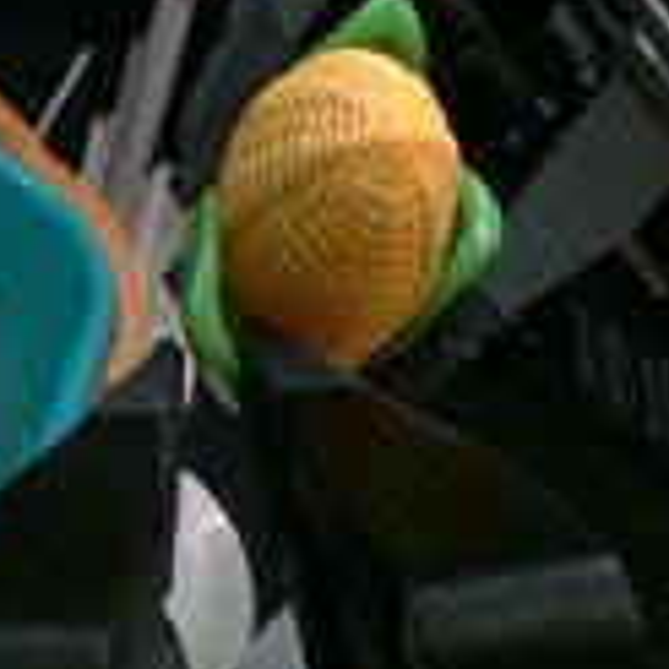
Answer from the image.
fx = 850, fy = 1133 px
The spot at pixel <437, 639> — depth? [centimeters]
The depth is 7.6 centimeters.

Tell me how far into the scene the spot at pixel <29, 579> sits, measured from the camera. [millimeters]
Estimated at 76 millimeters.

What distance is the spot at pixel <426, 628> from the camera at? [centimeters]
Roughly 7.6 centimeters.

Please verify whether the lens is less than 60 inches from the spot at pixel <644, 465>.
yep

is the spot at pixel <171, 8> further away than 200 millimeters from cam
yep

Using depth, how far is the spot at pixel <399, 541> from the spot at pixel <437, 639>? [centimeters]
Somewhere around 1.0 centimeters.

